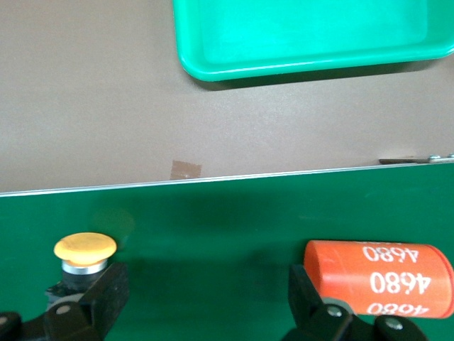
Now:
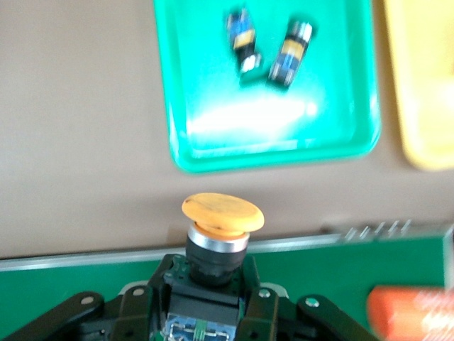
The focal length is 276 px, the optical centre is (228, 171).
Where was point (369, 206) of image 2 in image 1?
[442, 133]
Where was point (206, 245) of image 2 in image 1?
moved
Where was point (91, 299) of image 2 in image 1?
on the gripper
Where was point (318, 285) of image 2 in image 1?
[387, 223]
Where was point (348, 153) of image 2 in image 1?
[423, 51]
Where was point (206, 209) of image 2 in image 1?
moved
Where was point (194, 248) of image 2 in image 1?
moved
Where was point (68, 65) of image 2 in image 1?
out of view
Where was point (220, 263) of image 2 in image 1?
moved
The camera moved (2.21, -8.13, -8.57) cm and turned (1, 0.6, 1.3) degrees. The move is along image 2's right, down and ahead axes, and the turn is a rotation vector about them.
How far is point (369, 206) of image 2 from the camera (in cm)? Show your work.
In image 1: (442, 133)
Lens distortion: small
Corrected for the turn = (442, 133) rotated by (-1, -0.6, -1.3) degrees = (436, 133)
Disparity in y = 133 − 206 = -73 px
Pixels from centre = 133 − 171 = -38 px
Depth = (focal length × move down − pixels from centre × move ahead) ÷ disparity = (276 × (-8.13) − (-38) × (-8.57)) ÷ (-73) = (-2243.88 − 325.66) ÷ (-73) = -2569.54 ÷ (-73) = 35.2 cm
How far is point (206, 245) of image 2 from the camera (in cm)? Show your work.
In image 1: it moved, so can't triangulate
Depth by eye ≈ 12.3 cm
